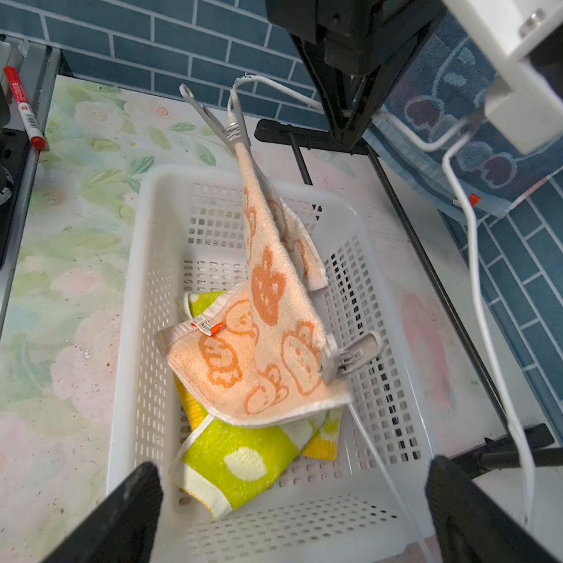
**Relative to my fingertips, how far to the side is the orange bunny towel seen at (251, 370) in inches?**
Left by 1.4 inches

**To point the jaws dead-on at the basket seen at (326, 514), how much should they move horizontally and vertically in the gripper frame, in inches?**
Right by 1.3 inches, then down by 7.9 inches

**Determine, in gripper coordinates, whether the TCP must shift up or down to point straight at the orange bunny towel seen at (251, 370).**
Down

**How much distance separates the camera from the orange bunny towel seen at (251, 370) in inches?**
About 12.1 inches

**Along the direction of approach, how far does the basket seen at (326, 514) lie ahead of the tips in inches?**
About 4.1 inches

